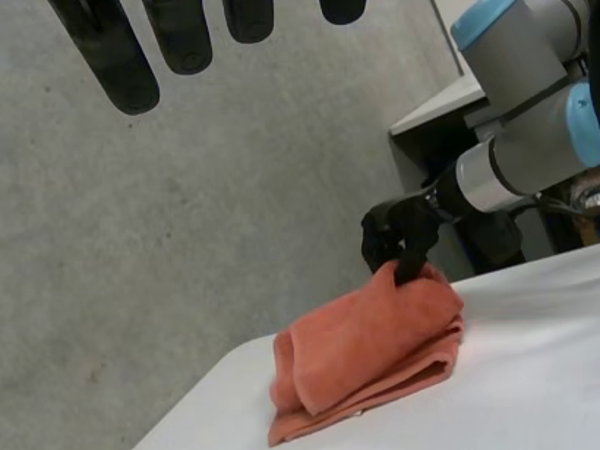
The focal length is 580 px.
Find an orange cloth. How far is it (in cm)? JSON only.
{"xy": [382, 343], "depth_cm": 57.6}
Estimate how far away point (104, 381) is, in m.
0.735
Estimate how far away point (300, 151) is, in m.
1.293
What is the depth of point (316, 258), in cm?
123.2
